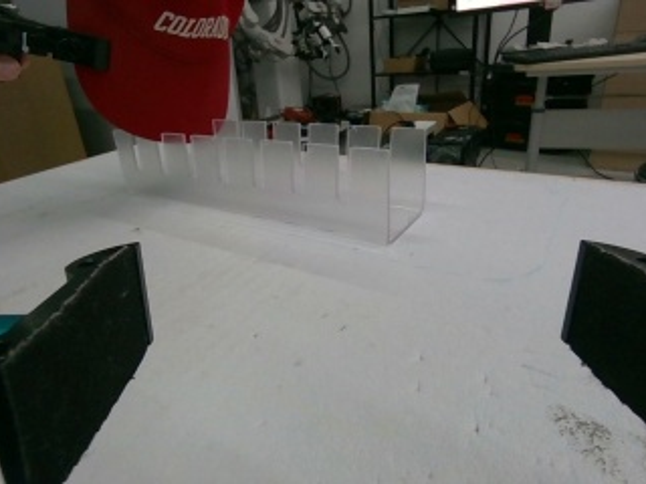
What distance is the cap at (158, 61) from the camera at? 35.7 cm
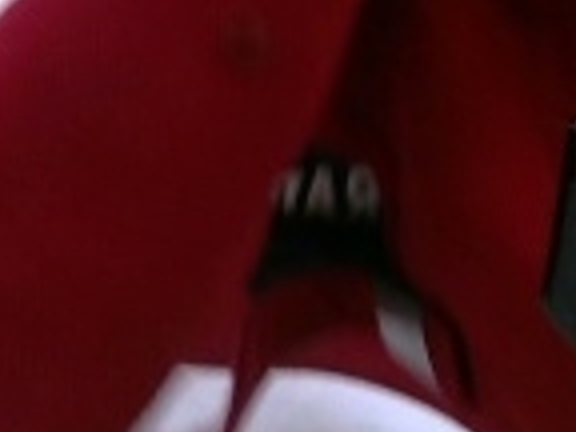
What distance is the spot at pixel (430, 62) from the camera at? 17.2 cm
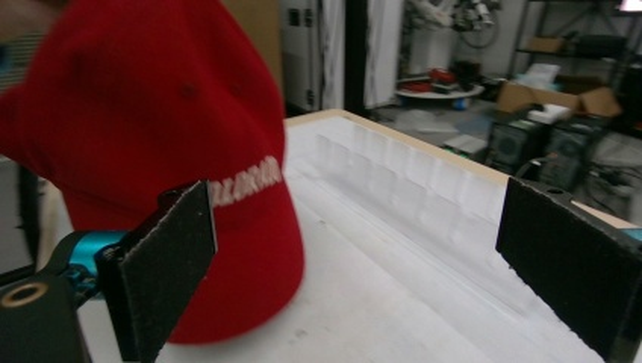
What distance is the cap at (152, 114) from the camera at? 18.1 cm
